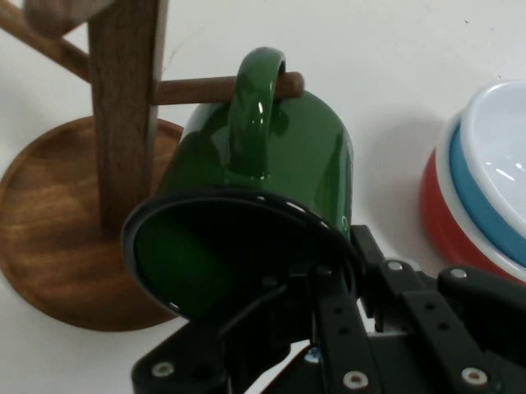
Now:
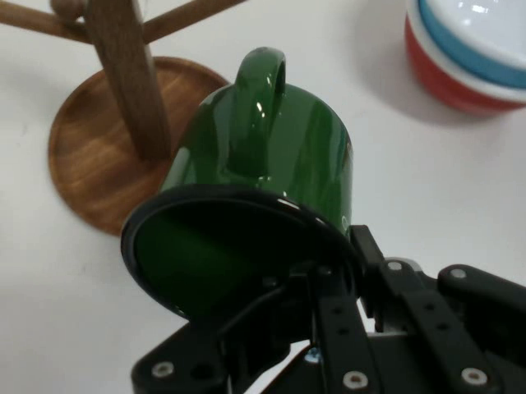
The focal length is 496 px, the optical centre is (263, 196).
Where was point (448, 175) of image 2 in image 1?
hidden
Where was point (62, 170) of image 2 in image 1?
[9, 207]
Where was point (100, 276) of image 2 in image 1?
[4, 348]
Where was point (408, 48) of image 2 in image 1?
[424, 188]
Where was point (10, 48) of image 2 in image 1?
[5, 59]
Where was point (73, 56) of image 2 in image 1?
[71, 89]
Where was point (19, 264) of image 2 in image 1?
out of view
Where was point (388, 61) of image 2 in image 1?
[398, 195]
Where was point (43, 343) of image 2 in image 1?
out of view
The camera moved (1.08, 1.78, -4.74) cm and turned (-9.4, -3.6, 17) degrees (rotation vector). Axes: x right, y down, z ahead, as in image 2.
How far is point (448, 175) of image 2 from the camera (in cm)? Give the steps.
Match in image 1: hidden, so can't triangulate
Depth by eye ≈ 41.0 cm
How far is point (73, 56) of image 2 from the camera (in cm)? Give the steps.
Match in image 1: (71, 89)
Lens distortion: small
With the camera's turn undone = (71, 89) rotated by (9.4, 3.6, -17) degrees = (64, 64)
Parallax in x = 64 - 73 = -9 px, too small to triangulate
Depth by eye ≈ 41.2 cm
